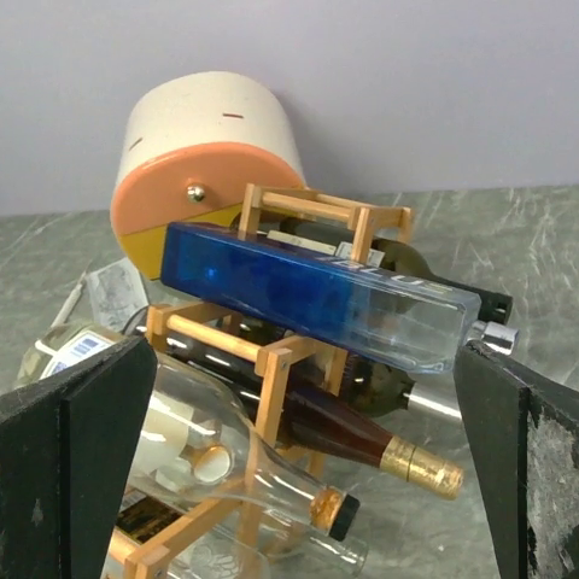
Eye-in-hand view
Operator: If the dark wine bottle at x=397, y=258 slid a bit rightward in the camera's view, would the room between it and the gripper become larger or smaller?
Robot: larger
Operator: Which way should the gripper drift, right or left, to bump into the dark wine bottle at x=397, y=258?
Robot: right
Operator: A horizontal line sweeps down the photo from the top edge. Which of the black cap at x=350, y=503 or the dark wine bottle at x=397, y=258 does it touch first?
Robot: the dark wine bottle
